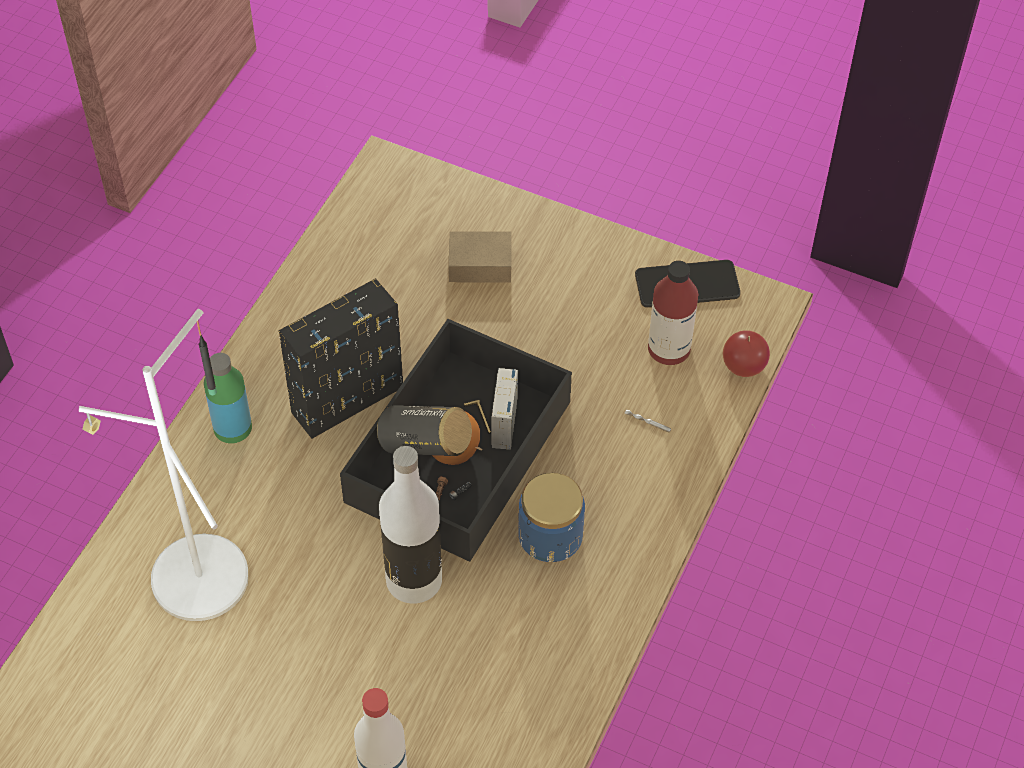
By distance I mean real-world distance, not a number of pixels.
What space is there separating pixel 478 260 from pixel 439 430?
1.308 feet

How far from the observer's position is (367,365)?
8.674 ft

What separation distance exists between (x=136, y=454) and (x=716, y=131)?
4.784 feet

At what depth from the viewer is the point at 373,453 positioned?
8.680ft

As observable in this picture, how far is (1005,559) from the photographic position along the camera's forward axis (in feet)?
11.67

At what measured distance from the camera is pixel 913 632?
3466 millimetres

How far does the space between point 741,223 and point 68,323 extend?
141.8 centimetres

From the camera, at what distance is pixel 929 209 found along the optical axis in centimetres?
405.7

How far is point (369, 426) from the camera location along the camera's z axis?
8.869 feet

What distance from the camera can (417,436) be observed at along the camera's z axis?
2.55m

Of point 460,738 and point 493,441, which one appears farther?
point 493,441

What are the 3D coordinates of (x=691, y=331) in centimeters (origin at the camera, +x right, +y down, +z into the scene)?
(25.8, -7.5, 272.7)

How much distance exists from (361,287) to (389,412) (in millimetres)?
175

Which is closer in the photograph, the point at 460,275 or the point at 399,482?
the point at 399,482

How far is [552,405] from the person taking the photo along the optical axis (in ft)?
8.68

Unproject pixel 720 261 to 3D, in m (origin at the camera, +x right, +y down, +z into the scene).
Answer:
(0.316, -0.186, 2.873)

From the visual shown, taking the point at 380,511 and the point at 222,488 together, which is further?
the point at 222,488
